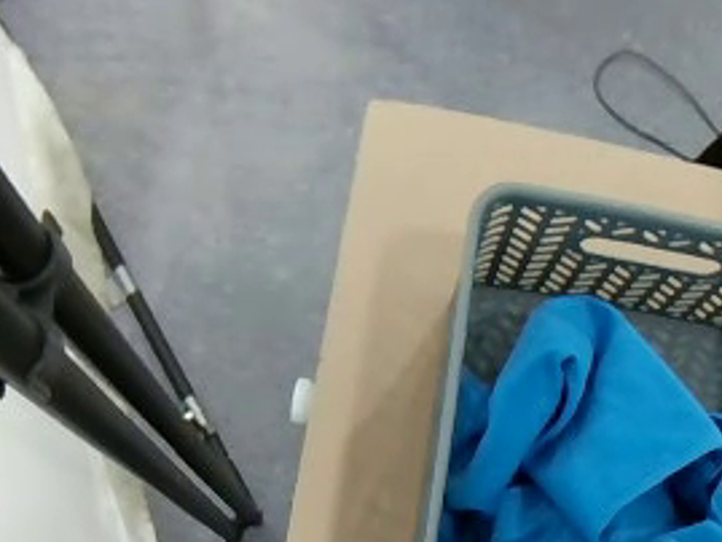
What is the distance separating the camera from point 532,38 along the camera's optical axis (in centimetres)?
168.8

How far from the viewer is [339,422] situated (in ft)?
1.886

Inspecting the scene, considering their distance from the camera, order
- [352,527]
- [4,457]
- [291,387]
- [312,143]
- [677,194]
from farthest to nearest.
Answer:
[312,143], [291,387], [4,457], [677,194], [352,527]

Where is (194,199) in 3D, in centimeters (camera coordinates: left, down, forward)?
(26.5, -11.5, 154.3)

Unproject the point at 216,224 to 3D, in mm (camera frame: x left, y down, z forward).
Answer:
(229, -75, 1531)

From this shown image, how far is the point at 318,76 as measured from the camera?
1.632 metres

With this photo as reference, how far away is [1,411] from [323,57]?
0.916 meters

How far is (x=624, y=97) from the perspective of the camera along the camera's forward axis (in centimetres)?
166.5

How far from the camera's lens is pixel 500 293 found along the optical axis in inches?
23.80

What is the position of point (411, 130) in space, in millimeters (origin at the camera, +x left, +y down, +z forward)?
(-33, -94, 644)

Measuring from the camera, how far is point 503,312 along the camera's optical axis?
601 millimetres

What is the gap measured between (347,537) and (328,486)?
0.105 feet

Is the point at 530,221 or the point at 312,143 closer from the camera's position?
the point at 530,221

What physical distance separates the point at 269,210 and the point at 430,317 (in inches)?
38.25

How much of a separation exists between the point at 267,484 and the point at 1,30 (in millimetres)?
864

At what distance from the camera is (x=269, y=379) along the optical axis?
145.3 centimetres

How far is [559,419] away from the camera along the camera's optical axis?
47.7 cm

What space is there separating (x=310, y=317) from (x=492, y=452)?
102.5 cm

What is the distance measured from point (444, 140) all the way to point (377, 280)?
0.109 m

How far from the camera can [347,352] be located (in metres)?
0.589

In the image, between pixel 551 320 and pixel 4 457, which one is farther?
pixel 4 457

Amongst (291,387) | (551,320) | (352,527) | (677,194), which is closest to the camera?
(551,320)

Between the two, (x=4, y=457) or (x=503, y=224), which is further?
(x=4, y=457)
